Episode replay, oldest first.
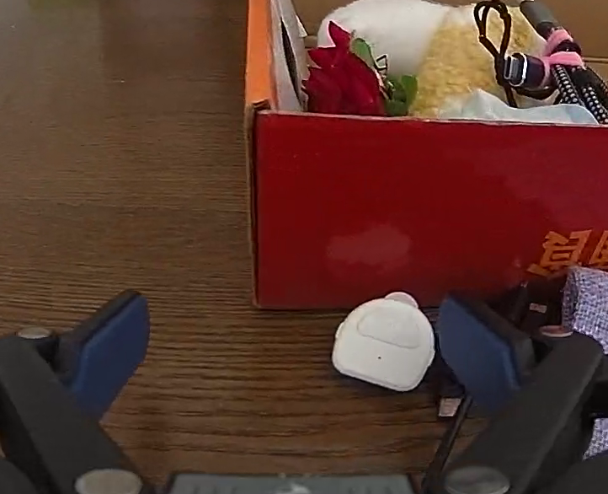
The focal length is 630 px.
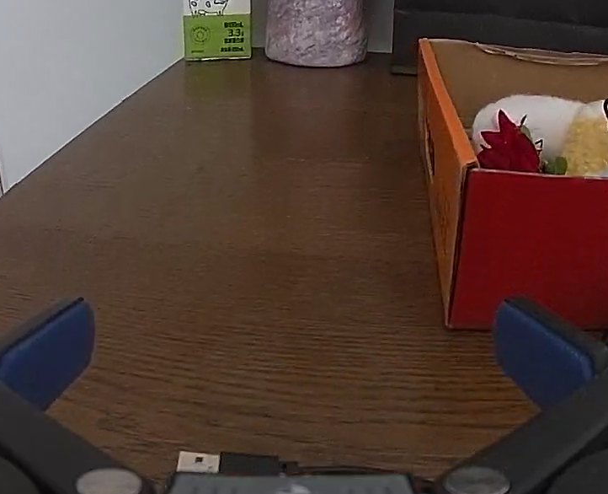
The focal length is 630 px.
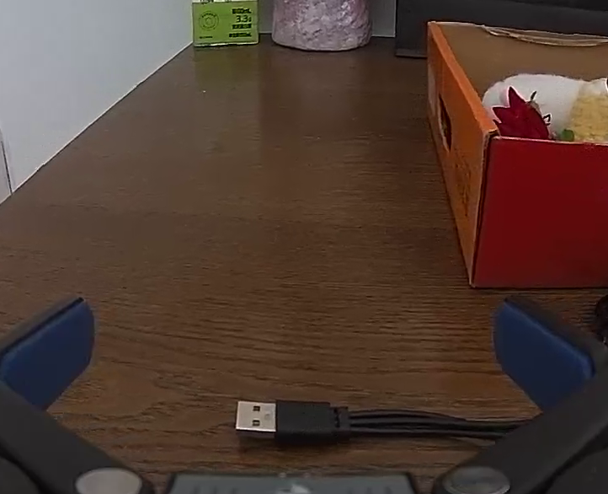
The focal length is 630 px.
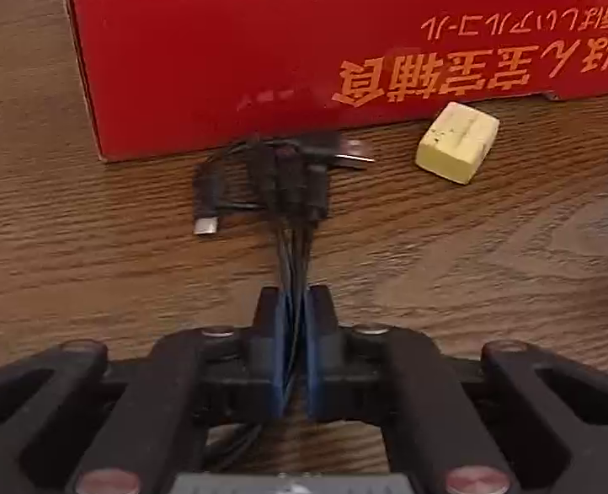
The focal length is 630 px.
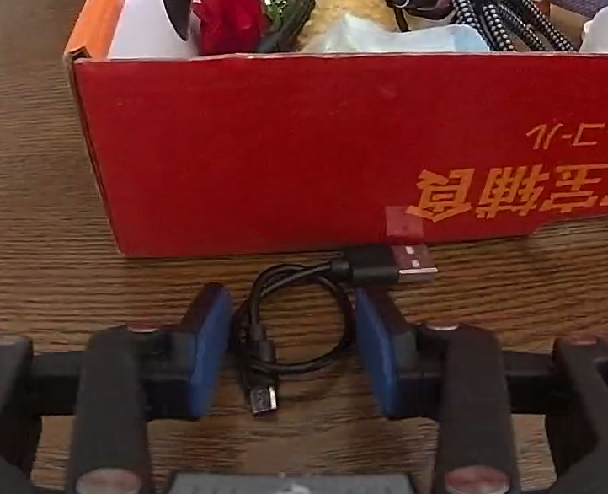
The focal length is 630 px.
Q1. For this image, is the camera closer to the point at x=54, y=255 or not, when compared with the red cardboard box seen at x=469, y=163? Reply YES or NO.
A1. NO.

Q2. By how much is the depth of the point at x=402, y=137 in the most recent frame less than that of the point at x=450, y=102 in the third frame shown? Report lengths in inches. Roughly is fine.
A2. 7 inches.

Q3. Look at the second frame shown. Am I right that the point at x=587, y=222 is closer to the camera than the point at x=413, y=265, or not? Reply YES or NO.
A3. YES.

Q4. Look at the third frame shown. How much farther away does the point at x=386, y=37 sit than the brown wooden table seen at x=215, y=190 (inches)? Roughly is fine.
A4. 13 inches.

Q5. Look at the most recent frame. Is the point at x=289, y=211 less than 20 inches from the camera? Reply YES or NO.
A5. YES.

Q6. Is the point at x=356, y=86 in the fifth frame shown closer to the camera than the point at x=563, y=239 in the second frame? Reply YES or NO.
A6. YES.

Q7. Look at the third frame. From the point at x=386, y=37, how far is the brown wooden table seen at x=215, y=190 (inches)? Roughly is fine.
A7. 16 inches.

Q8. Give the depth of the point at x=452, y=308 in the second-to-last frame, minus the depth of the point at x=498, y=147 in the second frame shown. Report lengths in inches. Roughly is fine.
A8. -4 inches.

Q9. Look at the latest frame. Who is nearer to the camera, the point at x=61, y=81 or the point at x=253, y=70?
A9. The point at x=253, y=70.

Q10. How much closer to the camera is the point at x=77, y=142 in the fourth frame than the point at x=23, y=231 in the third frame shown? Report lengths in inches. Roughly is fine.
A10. 3 inches.

